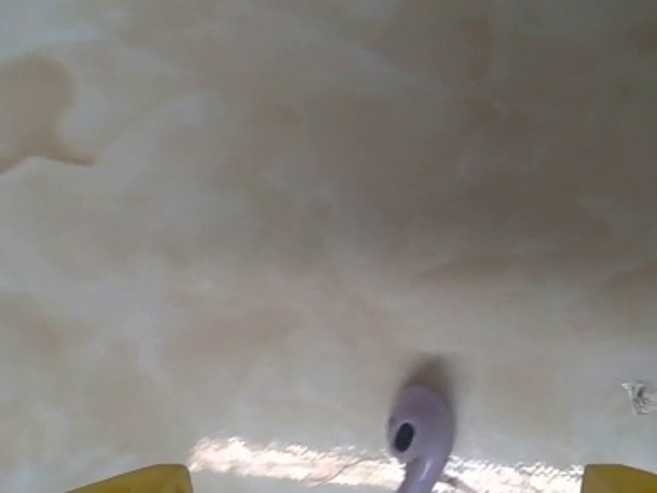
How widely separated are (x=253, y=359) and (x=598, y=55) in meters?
0.10

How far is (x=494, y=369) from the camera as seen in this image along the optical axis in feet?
0.47

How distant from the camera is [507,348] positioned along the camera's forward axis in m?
0.14

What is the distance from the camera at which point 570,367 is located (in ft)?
0.45

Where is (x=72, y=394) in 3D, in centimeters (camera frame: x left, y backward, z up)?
(6.4, -17.5, -3.8)

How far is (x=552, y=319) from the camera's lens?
13.7cm

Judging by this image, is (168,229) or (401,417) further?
(168,229)

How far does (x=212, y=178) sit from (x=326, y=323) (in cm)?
4.2

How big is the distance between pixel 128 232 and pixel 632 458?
0.12 m

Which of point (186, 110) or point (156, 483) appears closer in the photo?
point (156, 483)

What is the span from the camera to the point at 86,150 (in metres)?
0.16

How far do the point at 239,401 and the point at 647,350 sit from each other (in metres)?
0.09

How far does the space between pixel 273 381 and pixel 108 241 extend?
0.05 m

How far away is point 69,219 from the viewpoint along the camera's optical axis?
6.58 inches

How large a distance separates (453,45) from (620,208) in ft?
0.15

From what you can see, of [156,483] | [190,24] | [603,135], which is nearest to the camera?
[156,483]

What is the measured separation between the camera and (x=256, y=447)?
0.16 m

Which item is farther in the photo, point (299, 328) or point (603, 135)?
point (299, 328)

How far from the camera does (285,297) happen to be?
0.15m

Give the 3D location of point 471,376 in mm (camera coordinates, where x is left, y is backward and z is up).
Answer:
(-31, -144, -28)

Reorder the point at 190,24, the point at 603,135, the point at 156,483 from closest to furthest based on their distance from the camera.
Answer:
the point at 156,483 → the point at 603,135 → the point at 190,24

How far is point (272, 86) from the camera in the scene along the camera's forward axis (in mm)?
147

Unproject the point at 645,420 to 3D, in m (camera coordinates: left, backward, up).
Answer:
(-0.066, -0.134, -0.036)
